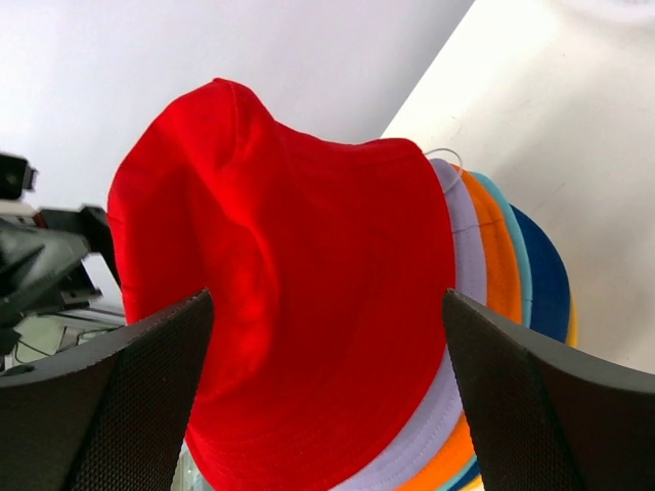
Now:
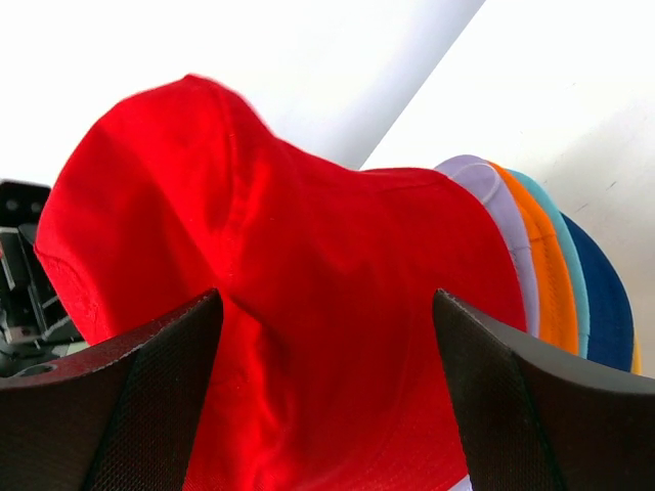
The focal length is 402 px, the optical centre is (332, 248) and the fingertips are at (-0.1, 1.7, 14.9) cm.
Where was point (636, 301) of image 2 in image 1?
[576, 280]
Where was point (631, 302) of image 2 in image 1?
[570, 277]
